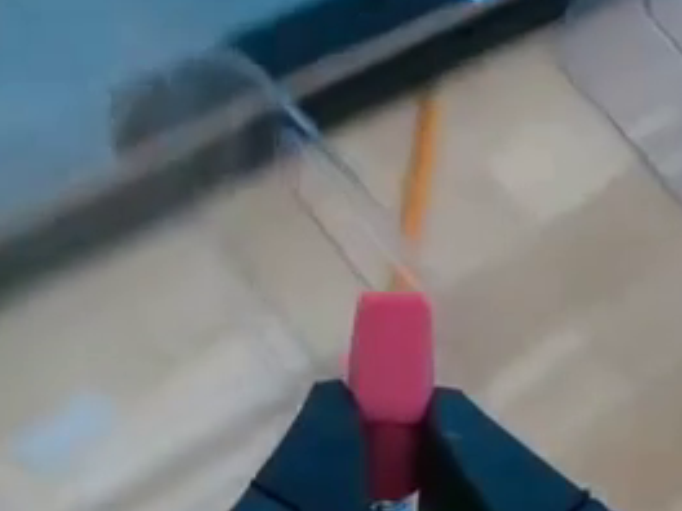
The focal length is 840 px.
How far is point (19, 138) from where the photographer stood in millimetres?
1352

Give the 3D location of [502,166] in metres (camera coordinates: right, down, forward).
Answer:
(0.085, -0.047, 0.449)

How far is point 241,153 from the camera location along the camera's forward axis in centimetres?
40.7

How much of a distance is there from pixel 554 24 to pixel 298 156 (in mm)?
192

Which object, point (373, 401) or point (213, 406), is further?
point (213, 406)

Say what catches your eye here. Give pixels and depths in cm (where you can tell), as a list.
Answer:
- pink eraser [391,357]: 10.0 cm
- pencil [381,494]

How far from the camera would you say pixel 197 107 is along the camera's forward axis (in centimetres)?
43.5

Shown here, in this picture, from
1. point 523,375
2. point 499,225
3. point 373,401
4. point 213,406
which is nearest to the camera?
point 373,401

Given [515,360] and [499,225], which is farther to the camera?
[499,225]

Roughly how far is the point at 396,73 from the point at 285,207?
3.98 inches

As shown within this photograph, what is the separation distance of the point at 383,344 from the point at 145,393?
0.27 meters

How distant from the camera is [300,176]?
41.9 centimetres

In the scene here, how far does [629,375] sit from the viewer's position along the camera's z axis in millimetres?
403

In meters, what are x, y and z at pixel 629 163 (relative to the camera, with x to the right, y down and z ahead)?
(0.159, -0.050, 0.467)

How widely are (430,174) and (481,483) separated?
14.45 inches

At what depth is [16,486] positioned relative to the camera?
325mm

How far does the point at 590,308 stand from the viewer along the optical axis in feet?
1.37

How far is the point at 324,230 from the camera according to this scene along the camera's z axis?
1.337ft
